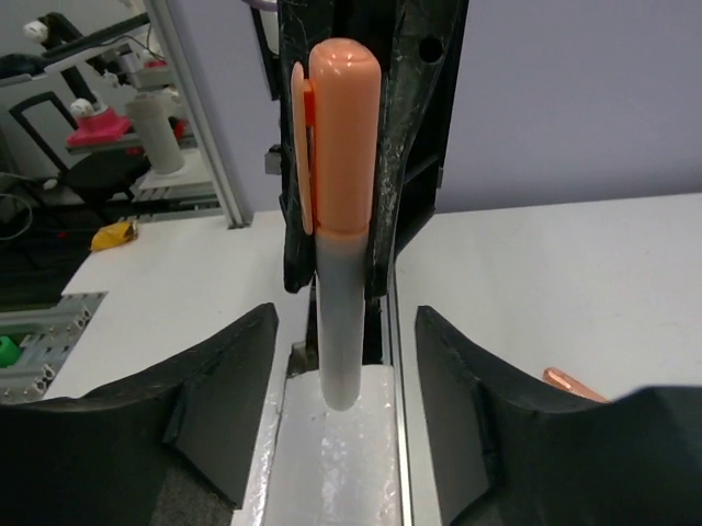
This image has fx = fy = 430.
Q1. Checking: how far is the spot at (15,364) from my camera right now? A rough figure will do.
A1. 67 centimeters

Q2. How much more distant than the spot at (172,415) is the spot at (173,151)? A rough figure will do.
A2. 103 centimeters

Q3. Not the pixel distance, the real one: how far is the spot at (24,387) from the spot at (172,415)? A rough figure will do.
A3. 71 centimeters

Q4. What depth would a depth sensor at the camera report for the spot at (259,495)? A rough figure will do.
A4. 47 centimeters

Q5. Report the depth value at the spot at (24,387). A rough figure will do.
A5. 61 centimeters

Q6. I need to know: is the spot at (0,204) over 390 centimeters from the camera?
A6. nope

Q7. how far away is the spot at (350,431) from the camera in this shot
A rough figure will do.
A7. 51 centimeters

